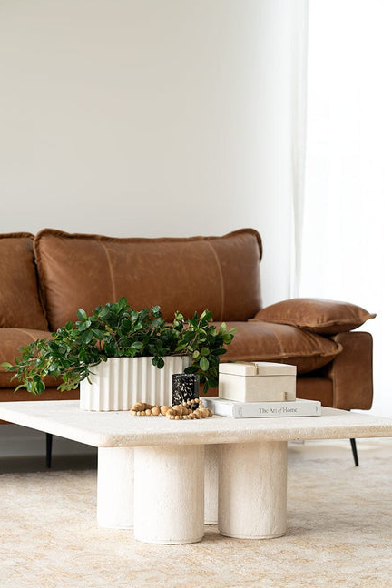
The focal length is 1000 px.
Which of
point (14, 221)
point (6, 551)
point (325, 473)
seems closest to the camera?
point (6, 551)

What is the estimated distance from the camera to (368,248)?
190 inches

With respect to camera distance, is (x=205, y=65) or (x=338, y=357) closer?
(x=338, y=357)

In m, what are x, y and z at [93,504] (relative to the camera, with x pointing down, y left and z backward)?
(0.62, 0.30, -2.93)

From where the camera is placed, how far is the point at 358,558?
2.28 metres

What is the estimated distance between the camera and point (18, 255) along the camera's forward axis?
13.0 ft

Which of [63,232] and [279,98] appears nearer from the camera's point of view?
[63,232]

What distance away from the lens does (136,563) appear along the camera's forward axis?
2181mm

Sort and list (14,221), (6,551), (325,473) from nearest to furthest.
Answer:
(6,551) → (325,473) → (14,221)

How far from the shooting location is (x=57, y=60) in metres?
4.45

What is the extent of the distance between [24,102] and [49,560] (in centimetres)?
262

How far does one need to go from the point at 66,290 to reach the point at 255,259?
89 cm

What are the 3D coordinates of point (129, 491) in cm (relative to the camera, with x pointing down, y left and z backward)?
(51, 17, -255)

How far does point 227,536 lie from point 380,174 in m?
2.76

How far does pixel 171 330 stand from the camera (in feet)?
8.54

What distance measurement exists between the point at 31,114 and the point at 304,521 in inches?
95.1

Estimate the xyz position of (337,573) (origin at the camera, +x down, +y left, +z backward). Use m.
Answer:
(0.60, -0.30, -2.13)

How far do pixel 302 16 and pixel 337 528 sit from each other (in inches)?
116

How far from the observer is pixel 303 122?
15.8 ft

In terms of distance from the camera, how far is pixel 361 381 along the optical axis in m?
3.81

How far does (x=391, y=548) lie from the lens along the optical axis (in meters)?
2.39

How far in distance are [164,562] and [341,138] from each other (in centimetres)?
306

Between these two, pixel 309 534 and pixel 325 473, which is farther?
pixel 325 473
